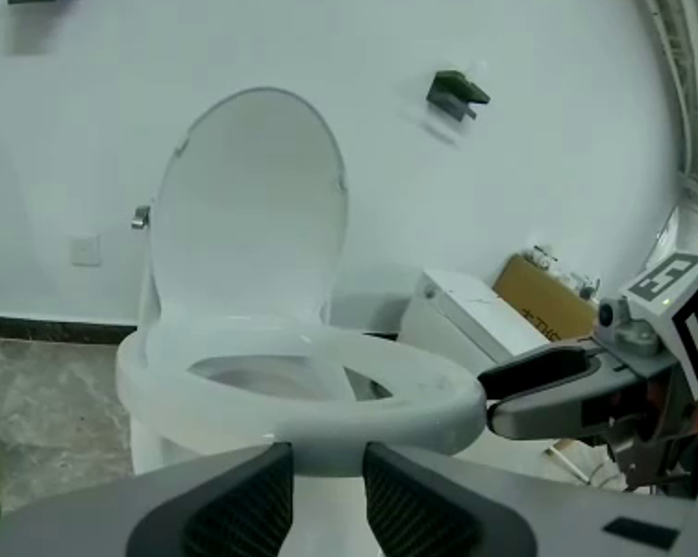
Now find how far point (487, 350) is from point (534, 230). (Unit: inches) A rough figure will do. About 39 in, straight-line.
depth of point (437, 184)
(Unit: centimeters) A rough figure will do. 99 cm.
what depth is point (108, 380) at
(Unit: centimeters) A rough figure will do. It's 64 cm away.
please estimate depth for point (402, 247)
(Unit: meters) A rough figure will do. 1.07 m from the camera.
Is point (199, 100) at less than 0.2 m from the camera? nope
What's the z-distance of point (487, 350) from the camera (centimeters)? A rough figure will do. Approximately 74 cm.
